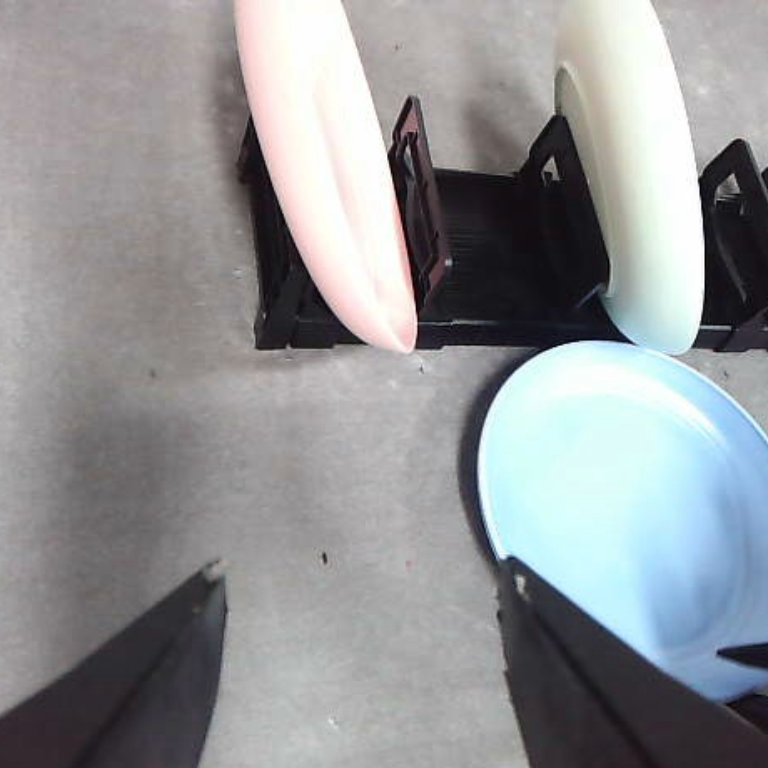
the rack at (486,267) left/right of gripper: Right
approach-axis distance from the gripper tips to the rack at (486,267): 13.8 inches
